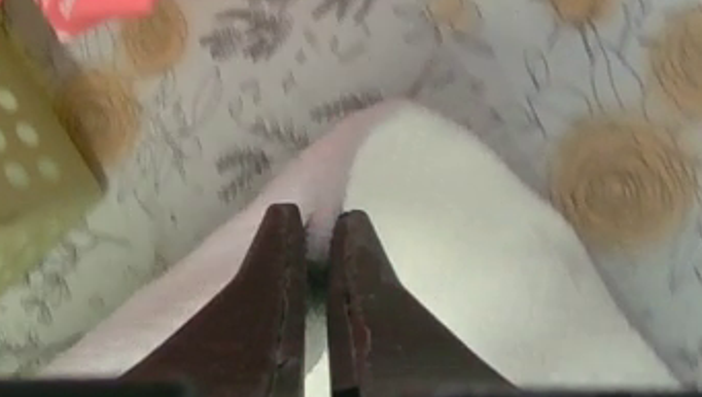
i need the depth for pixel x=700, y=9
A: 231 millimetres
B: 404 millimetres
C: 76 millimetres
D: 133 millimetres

A

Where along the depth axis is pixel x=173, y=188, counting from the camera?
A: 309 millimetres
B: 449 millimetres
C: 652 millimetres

A

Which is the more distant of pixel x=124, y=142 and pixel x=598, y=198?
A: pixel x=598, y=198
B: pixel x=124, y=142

B

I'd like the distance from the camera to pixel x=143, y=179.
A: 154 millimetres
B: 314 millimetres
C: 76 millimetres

B

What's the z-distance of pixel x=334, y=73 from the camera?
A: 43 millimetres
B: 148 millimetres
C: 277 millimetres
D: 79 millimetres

C

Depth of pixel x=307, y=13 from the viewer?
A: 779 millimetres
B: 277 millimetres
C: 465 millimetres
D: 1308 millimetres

B

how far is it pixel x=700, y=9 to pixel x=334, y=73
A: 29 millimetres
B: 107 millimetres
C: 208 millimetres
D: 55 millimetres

B

